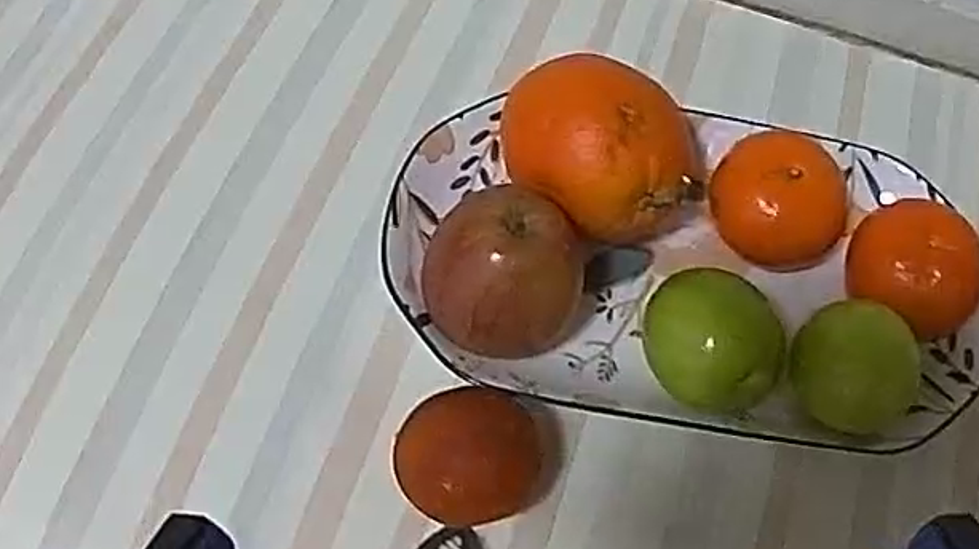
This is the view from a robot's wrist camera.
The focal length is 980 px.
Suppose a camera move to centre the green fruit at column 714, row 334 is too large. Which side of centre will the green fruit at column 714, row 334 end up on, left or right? left
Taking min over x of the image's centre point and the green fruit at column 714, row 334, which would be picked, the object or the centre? the centre
